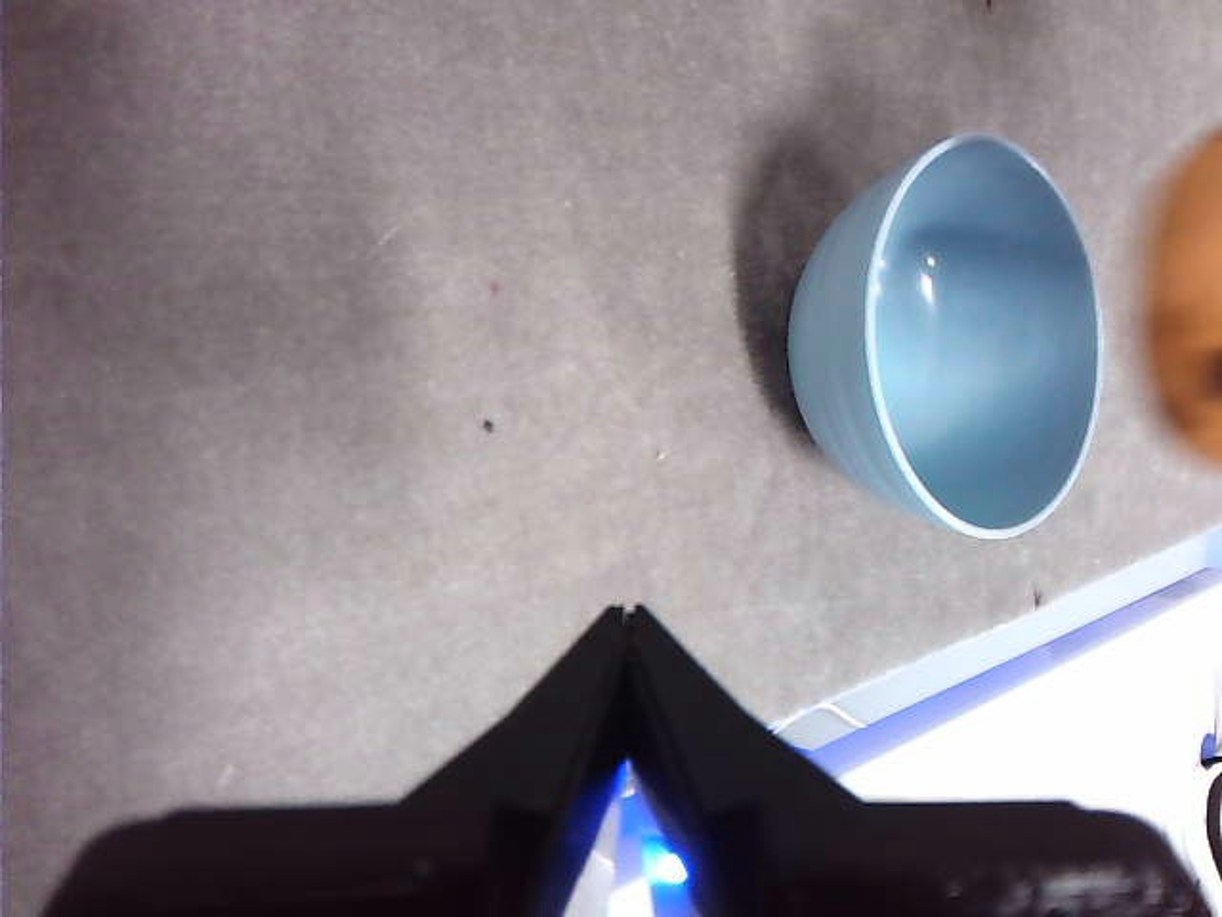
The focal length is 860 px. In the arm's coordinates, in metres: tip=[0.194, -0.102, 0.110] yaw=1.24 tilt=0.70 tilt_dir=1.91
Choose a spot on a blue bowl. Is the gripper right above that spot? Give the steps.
Blue bowl: pixel (944, 323)
Where the gripper would land: (387, 602)
Gap right in the picture: about 0.208 m
Gap up in the picture: about 0.091 m
Picture right, in the arm's axes = (cos(yaw), sin(yaw)) = (cos(1.24), sin(1.24)) = (0.325, 0.946)
Picture up, in the arm's axes = (-sin(yaw), cos(yaw)) = (-0.946, 0.325)
Move = gap right * picture right + gap up * picture up = 0.208 * (0.325, 0.946) + 0.091 * (-0.946, 0.325) = (-0.018, 0.226) m
New position = tip + move = (0.194, -0.102) + (-0.018, 0.226) = (0.176, 0.124) m
Length of the move = sqrt((-0.018)^2 + 0.226^2) = 0.227 m
Lined up (within 0.02 m)? 0.227 >= 0.02, so no
